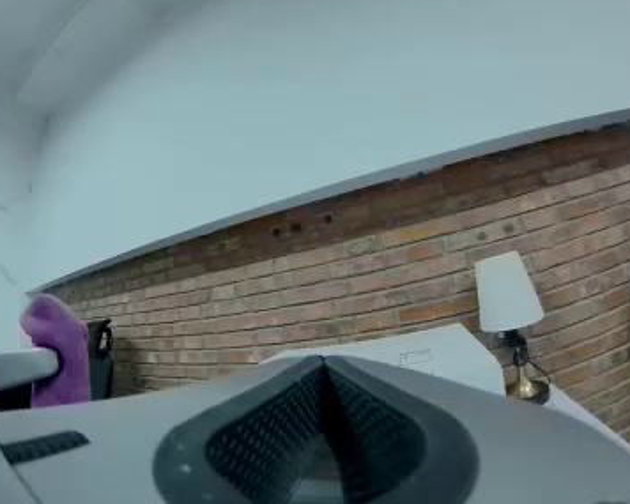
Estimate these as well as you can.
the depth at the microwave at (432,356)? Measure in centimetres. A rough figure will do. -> About 36 centimetres
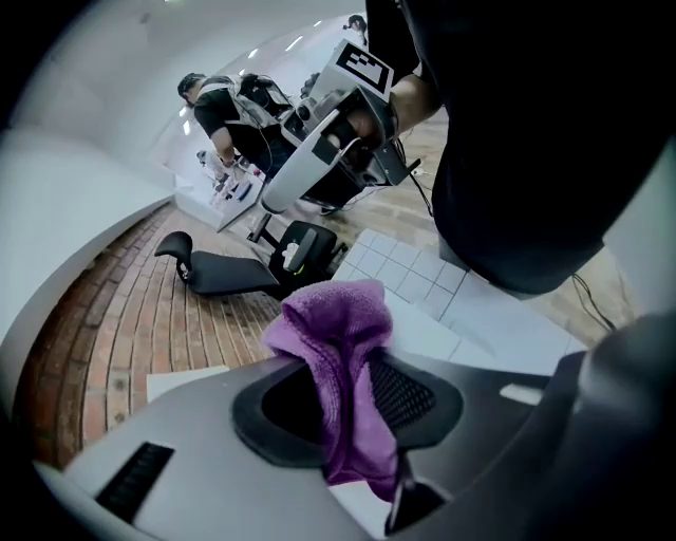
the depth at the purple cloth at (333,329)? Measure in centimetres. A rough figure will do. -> About 9 centimetres
